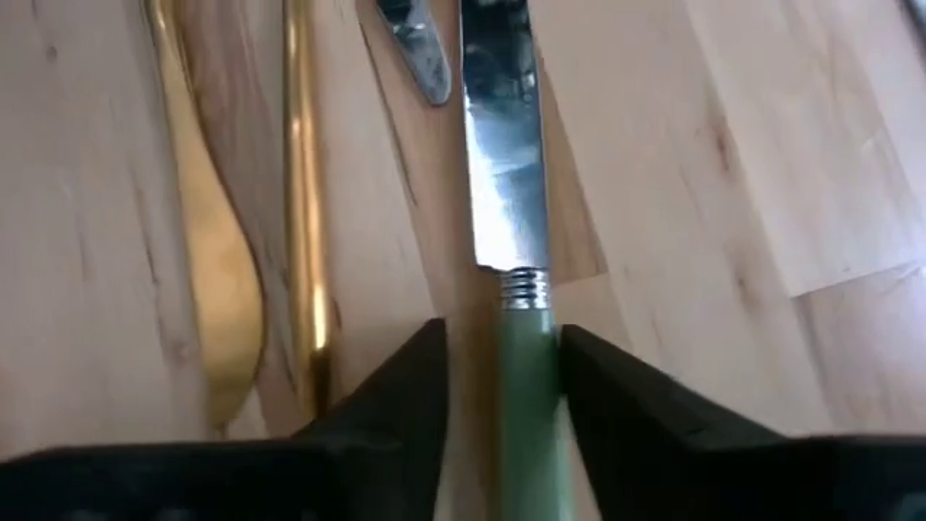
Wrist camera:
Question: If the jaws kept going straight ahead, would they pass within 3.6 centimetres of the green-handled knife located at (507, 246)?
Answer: Yes.

